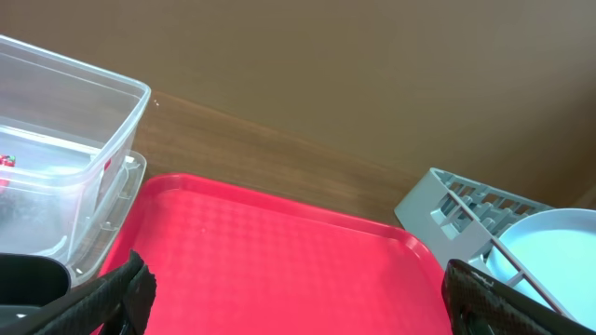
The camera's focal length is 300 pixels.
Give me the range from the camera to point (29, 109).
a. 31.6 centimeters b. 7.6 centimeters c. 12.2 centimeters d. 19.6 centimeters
a
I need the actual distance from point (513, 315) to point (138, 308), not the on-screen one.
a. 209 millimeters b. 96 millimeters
b
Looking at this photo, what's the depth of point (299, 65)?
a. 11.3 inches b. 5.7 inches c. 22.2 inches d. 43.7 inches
c
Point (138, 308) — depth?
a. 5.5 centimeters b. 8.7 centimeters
b
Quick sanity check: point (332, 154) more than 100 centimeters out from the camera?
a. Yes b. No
b
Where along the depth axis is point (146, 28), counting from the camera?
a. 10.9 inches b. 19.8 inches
b
